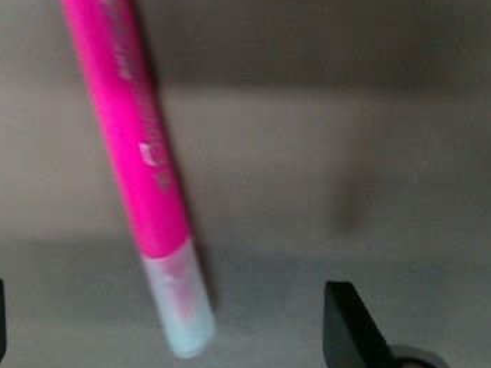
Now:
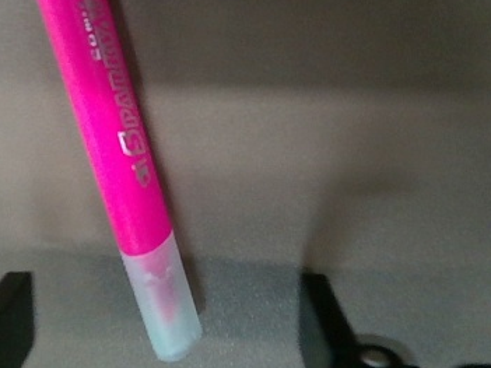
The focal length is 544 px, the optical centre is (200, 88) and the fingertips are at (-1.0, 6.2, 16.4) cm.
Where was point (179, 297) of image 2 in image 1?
[196, 296]
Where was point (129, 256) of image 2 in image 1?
[149, 259]
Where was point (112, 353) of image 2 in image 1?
[128, 349]
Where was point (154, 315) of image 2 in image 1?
[171, 314]
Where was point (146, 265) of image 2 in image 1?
[165, 267]
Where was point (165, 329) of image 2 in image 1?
[182, 327]
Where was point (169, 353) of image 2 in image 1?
[185, 350]
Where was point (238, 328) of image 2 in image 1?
[250, 326]
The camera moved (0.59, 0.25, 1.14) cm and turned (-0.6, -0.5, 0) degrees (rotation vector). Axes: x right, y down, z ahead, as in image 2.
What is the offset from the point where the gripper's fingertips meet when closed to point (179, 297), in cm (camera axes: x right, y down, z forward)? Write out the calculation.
Match in image 1: (196, 296)
Lens distortion: small
With the camera's turn undone = (196, 296) rotated by (0.6, 0.5, 0) degrees = (201, 289)
Disparity in x = 201 - 179 = 22 px
Pixels from centre = 201 - 200 = 1 px
Depth = (focal length * move right - pixels from centre * move ahead) / disparity = (544 * 0.59 - 1 * 1.14) / 22 = (320.96 - 1.14) / 22 = 319.82 / 22 = 14.5 cm
Right of the camera = (x - centre x) * depth / focal length = (179 - 200) * 14.5 / 544 = -0.6 cm
Down from the camera = (y - centre y) * depth / focal length = (297 - 88) * 14.5 / 544 = 5.6 cm
Offset = (right, down, depth) - fingertips = (-0.6, 5.6, 14.5) - (-1.0, 6.2, 16.4) = (0.4, -0.6, -1.9) cm
Would closing now pinch that exact spot? yes
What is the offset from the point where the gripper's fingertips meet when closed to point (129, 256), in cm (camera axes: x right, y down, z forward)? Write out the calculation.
Match in image 1: (149, 259)
Lens distortion: small
With the camera's turn undone = (149, 259) rotated by (0.6, 0.5, 0) degrees = (154, 253)
Disparity in x = 154 - 129 = 25 px
Pixels from centre = 154 - 200 = -46 px
Depth = (focal length * move right - pixels from centre * move ahead) / disparity = (544 * 0.59 - (-46) * 1.14) / 25 = (320.96 - (-52.44)) / 25 = 373.4 / 25 = 14.9 cm
Right of the camera = (x - centre x) * depth / focal length = (129 - 200) * 14.9 / 544 = -1.9 cm
Down from the camera = (y - centre y) * depth / focal length = (256 - 88) * 14.9 / 544 = 4.6 cm
Offset = (right, down, depth) - fingertips = (-1.9, 4.6, 14.9) - (-1.0, 6.2, 16.4) = (-0.9, -1.6, -1.5) cm
Would closing now pinch that exact spot? maybe
